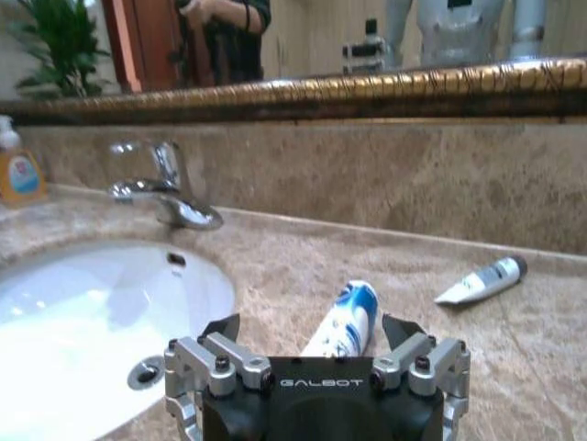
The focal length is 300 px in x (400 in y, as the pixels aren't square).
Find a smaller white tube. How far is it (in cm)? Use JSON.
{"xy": [481, 280], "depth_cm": 31.8}
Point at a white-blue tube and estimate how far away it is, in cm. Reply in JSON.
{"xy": [347, 317], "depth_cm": 25.3}
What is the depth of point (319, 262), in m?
0.413
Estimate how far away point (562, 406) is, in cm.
22.0
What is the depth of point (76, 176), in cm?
79.7
